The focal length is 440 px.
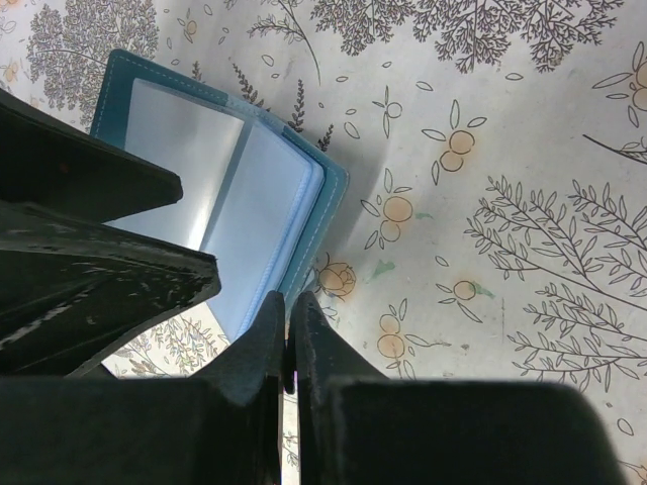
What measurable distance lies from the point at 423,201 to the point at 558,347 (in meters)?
0.074

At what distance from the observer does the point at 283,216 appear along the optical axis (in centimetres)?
17.7

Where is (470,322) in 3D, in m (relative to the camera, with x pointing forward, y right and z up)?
(0.179, 0.059, -0.032)

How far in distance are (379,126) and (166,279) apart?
111 millimetres

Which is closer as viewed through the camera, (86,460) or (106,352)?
(86,460)

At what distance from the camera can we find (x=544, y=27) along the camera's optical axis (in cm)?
15.7

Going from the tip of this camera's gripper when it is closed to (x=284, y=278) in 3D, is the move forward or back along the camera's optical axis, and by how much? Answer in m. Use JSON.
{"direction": "forward", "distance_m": 0.034}

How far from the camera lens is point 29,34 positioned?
1.056 feet

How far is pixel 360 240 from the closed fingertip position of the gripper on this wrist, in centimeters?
6.2

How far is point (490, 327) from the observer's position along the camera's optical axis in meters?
0.176

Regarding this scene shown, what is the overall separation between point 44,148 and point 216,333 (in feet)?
0.450

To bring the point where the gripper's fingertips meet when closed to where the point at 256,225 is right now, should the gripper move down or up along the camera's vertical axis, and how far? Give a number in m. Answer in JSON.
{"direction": "up", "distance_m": 0.027}

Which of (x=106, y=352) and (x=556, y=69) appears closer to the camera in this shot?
(x=106, y=352)

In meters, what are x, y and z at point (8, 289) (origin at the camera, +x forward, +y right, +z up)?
(0.108, -0.083, -0.012)

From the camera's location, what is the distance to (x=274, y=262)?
0.180 metres

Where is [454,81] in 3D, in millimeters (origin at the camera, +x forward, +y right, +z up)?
(174, 51, 63)

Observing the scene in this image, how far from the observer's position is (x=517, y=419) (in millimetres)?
33

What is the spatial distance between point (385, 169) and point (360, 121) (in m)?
0.024

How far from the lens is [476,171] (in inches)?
6.80

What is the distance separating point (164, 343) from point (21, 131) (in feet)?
0.540

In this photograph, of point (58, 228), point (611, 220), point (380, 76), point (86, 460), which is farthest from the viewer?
point (380, 76)

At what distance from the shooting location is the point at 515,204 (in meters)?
0.167

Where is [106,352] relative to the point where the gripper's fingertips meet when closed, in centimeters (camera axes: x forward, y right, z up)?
(-1.9, -5.6, -1.4)

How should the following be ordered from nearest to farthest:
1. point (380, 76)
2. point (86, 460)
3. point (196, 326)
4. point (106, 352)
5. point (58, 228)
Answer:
1. point (86, 460)
2. point (58, 228)
3. point (106, 352)
4. point (380, 76)
5. point (196, 326)

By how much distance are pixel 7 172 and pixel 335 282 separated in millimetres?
141

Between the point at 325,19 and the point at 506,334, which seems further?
the point at 325,19

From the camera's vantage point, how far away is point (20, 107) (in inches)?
5.86
